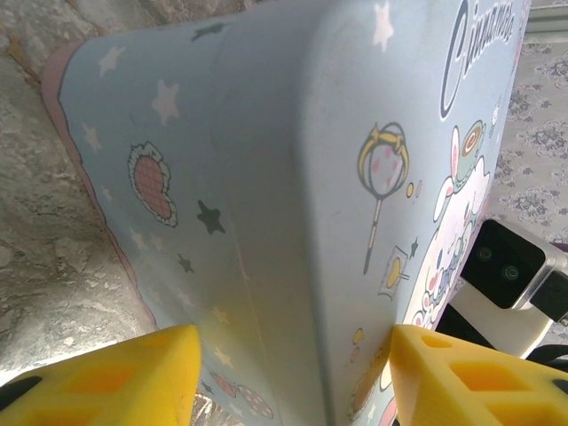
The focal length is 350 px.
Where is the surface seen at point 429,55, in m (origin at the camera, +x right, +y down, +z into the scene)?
(0.026, -0.030, 0.065)

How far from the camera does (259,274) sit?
6.2cm

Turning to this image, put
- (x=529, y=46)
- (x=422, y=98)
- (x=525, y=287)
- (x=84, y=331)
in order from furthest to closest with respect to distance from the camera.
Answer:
(x=529, y=46)
(x=525, y=287)
(x=84, y=331)
(x=422, y=98)

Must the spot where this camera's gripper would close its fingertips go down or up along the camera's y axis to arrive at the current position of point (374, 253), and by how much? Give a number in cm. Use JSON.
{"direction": "up", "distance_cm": 2.7}

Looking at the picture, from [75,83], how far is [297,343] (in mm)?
70

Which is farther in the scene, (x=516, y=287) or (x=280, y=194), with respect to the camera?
(x=516, y=287)

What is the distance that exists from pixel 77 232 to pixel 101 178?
0.82 inches

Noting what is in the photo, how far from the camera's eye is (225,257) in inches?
2.58

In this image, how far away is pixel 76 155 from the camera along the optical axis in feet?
0.277

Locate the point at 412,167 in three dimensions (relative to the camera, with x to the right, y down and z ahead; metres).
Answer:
(0.026, -0.010, 0.073)

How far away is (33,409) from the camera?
56mm

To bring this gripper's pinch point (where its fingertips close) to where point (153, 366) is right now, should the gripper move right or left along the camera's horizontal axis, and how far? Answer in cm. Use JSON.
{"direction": "left", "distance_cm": 2.8}

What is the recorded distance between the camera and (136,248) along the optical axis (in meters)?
0.092

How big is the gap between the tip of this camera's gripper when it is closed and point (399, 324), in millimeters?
30

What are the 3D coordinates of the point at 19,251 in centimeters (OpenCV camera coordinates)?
(-6.5, 0.9, 8.3)

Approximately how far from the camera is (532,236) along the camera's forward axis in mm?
199

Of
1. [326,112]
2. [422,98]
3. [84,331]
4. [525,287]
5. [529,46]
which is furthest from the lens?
[529,46]

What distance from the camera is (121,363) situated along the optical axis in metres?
0.070

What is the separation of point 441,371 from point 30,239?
9.7cm

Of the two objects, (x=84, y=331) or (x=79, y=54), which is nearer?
(x=79, y=54)

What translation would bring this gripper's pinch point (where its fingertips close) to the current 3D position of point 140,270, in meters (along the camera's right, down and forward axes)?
(-0.043, -0.019, 0.006)

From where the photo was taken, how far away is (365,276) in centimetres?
6.7

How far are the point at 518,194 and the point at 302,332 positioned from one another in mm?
687

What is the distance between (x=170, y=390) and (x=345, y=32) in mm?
75

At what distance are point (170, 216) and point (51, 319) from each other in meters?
0.053

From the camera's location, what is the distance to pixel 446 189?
0.100 m
